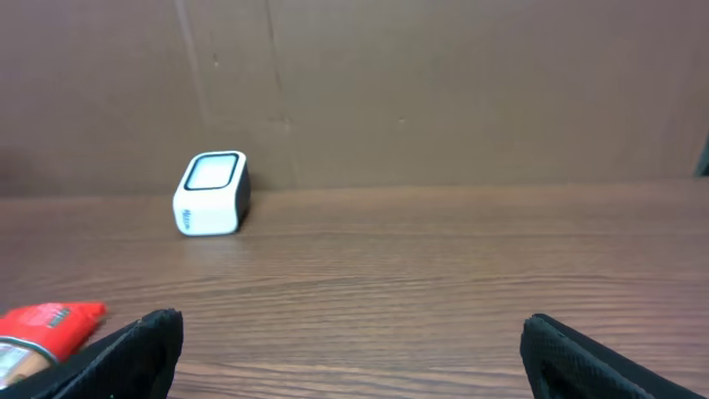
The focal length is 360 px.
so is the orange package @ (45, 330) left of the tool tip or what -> Yes
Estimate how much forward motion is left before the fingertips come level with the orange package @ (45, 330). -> 16.8 centimetres
